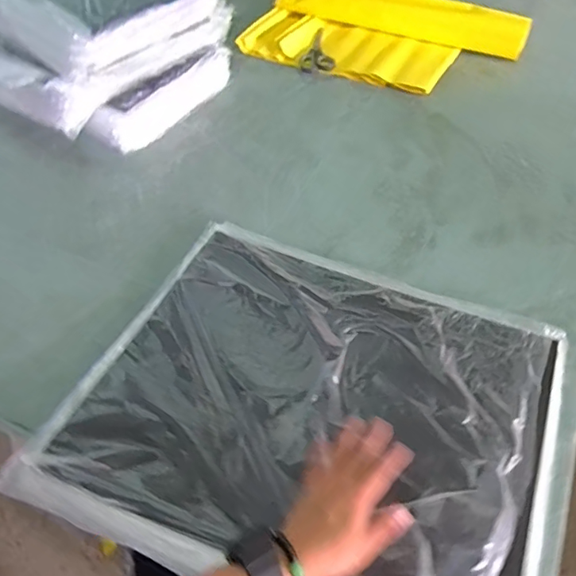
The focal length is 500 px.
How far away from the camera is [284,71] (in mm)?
1071

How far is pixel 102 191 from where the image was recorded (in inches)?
33.75

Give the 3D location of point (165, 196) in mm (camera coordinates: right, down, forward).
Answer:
(-191, -145, 837)

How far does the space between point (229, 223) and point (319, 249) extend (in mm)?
142

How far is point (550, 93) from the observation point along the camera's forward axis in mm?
981

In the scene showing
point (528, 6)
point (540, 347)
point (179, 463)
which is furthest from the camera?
point (528, 6)

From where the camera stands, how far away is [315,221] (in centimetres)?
79.2

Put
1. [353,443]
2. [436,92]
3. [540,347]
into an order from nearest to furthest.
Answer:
[353,443] → [540,347] → [436,92]

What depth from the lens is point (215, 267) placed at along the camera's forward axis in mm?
704

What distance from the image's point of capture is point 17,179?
906 millimetres

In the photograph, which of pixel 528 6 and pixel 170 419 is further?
pixel 528 6

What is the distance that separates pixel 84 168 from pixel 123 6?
26.3 cm

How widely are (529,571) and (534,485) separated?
3.36 inches

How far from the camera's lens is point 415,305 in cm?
65.4

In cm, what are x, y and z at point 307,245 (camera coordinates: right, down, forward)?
(3.2, -6.2, 75.0)

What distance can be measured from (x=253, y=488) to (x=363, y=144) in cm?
63.3

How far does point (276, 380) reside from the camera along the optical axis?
0.59 m

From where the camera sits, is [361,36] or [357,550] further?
[361,36]

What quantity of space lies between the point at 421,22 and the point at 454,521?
1.10 m

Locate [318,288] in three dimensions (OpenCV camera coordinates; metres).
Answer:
(0.045, 0.002, 0.680)

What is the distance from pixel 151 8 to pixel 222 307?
0.52 metres

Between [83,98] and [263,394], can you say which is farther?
[83,98]

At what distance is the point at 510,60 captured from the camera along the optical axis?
109.1cm
